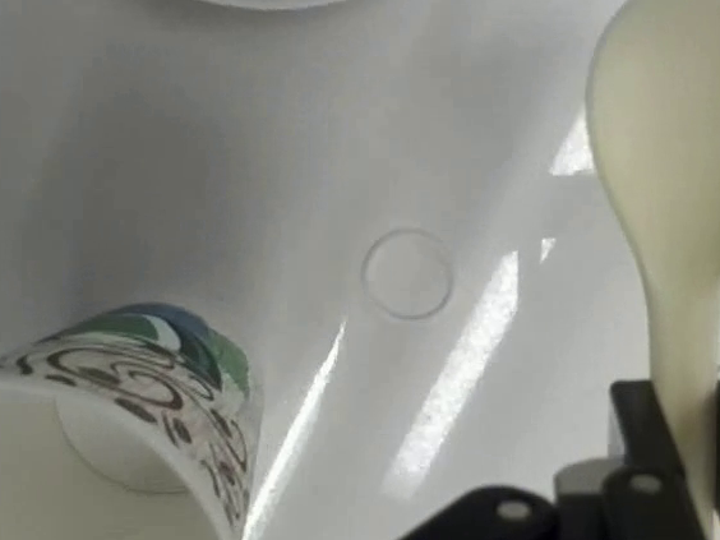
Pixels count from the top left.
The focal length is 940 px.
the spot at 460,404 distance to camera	29.7 centimeters.
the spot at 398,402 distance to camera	29.9 centimeters.
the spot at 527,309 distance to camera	28.8 centimeters.
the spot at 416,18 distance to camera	27.1 centimeters.
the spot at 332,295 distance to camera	29.2 centimeters.
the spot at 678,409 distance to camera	15.5 centimeters.
